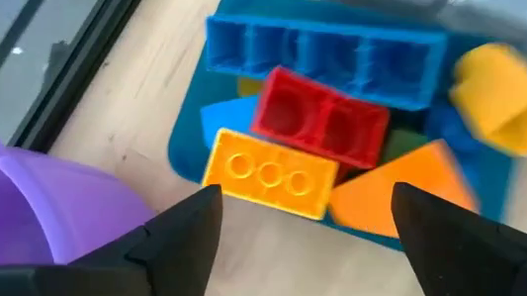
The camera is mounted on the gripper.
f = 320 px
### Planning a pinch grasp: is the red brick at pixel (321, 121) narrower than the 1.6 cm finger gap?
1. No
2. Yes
1

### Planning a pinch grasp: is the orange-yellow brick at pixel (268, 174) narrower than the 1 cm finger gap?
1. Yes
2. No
2

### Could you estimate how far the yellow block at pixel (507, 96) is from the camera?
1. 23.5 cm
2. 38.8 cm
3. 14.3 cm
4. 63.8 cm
3

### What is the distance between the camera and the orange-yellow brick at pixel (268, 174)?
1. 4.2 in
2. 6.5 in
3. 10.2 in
2

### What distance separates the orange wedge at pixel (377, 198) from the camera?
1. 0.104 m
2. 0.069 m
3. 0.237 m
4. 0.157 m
4

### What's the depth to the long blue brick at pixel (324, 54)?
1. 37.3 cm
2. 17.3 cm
2

